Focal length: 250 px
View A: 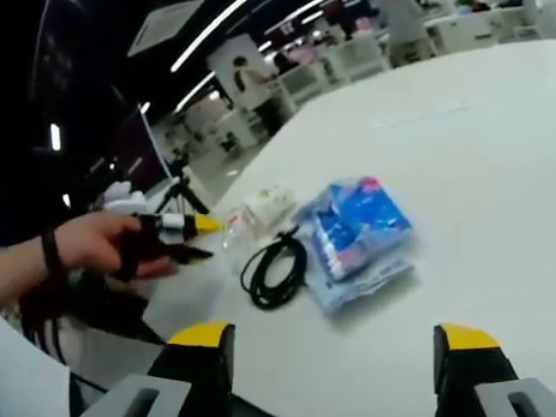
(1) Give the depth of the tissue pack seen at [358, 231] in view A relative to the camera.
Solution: 0.263 metres
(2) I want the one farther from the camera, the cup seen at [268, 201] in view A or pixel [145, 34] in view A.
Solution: pixel [145, 34] in view A
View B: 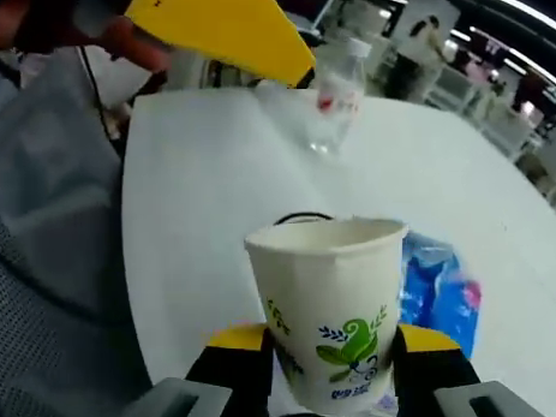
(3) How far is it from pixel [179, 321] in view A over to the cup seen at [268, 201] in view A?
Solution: 0.288 metres
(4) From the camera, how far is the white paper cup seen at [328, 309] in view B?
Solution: 0.068 metres
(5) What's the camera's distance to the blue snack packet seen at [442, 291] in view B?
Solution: 0.197 metres
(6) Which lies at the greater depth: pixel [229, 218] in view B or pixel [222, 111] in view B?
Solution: pixel [222, 111] in view B
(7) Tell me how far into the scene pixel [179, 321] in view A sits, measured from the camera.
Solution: 0.427 metres
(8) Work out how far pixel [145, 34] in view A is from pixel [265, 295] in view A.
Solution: 3.369 metres
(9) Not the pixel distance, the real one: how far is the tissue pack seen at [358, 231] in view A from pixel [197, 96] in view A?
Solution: 5.115 metres
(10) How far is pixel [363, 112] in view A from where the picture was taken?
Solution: 0.674 metres
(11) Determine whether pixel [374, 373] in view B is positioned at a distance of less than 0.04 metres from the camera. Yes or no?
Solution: no
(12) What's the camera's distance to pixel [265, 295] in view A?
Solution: 0.324 metres
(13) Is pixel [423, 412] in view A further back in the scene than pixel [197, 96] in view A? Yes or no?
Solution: no
